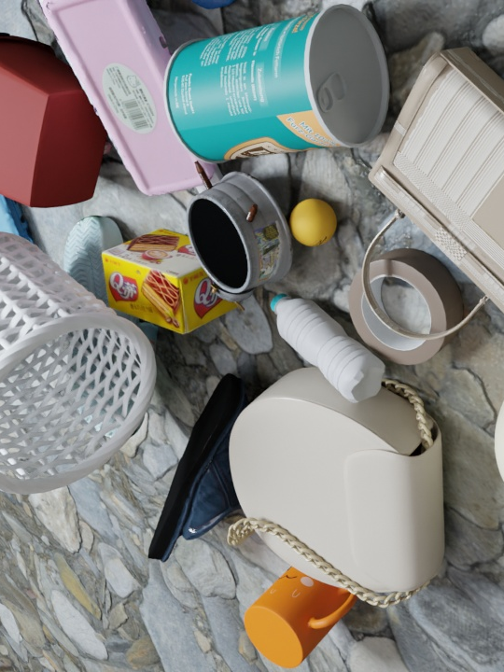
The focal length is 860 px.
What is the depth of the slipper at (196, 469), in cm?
92.2
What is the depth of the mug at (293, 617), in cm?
90.6
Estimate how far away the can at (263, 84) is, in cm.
65.8
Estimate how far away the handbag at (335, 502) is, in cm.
80.4
